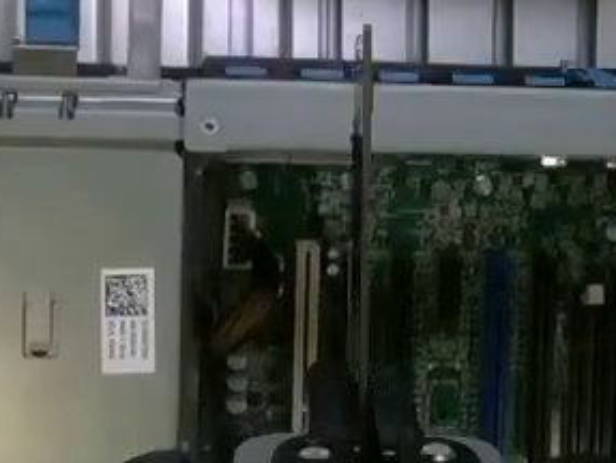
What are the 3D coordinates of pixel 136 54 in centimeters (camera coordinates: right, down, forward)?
(-4.7, -4.8, 22.7)

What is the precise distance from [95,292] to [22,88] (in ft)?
0.171

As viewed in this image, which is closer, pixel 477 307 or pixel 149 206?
pixel 149 206

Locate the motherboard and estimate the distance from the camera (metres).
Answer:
[572, 247], 0.372 metres

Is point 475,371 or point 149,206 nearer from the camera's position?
point 149,206

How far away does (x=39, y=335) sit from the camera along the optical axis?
207 mm

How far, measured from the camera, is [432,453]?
0.377ft

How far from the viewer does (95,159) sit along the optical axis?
0.203 m

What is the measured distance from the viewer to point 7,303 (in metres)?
0.206

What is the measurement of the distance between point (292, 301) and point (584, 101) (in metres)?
0.178

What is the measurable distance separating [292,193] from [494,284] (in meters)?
0.094

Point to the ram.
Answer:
[363,230]

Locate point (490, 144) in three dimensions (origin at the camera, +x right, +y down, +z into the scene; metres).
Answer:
(0.045, -0.022, 0.208)

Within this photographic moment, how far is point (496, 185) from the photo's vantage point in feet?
1.201

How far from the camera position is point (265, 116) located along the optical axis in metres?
0.202

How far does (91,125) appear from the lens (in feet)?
0.652

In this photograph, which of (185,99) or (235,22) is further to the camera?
(235,22)

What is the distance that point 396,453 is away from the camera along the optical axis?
0.117m

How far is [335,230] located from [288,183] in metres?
0.028
